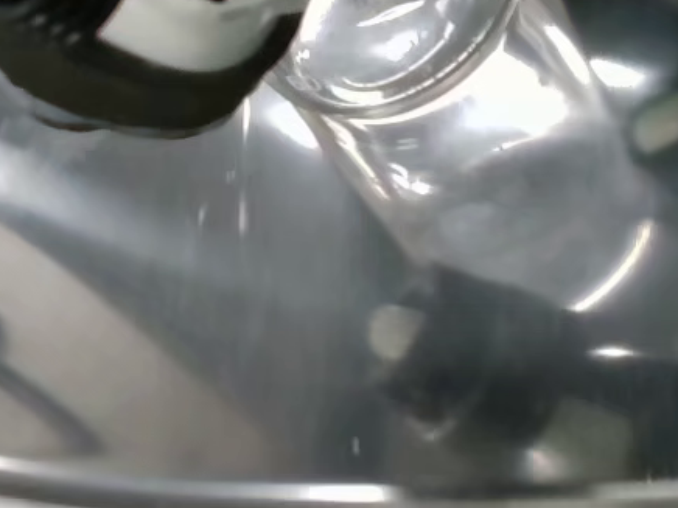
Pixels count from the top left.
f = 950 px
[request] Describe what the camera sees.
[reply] A shiny, round-ended object rests on a reflective metal surface with a raised edge, and a dark part with a white piece shows at the upper left.
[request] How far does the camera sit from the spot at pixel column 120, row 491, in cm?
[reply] 14.6 centimeters
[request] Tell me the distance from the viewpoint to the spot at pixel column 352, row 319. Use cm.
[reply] 14.4 centimeters
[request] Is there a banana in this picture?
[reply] No, there is no banana in view.
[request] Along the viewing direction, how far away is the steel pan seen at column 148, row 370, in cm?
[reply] 15.9 centimeters
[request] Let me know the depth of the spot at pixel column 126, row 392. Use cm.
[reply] 15.9 centimeters
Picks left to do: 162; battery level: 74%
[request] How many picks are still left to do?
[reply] 162 picks
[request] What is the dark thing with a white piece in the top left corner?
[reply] It looks like part of the gripper.
